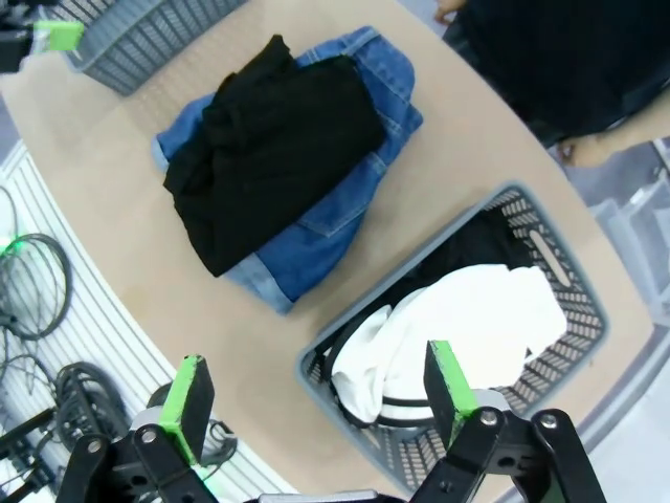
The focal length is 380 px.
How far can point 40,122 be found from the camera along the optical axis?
0.49 meters

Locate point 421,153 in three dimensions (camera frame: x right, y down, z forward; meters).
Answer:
(0.113, -0.140, 0.478)

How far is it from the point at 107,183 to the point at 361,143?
1.221 feet

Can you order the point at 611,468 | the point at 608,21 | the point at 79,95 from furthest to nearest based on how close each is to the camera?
the point at 611,468, the point at 79,95, the point at 608,21

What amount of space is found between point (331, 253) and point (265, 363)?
17.1 centimetres

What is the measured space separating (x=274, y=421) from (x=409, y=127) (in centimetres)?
42.4

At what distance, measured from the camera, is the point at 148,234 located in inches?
19.12

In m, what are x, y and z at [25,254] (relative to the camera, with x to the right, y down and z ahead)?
(-0.662, -0.014, 0.625)

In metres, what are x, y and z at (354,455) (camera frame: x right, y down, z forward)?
(0.027, 0.271, 0.486)

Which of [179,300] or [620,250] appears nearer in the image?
[179,300]

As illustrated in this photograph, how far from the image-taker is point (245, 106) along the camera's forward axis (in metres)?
0.38

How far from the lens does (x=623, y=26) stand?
0.32 metres

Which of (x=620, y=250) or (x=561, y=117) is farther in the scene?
(x=620, y=250)

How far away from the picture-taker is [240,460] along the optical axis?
62.9 centimetres

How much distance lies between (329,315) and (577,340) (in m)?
0.32

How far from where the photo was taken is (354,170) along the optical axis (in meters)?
0.44

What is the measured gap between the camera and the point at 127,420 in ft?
2.06

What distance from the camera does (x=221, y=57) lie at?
480mm

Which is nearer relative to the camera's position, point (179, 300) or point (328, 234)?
point (328, 234)

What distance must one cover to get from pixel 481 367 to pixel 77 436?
77.5 cm

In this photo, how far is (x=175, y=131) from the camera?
1.461 feet

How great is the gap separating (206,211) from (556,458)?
16.21 inches

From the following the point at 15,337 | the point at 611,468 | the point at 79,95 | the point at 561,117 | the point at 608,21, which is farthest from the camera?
the point at 611,468
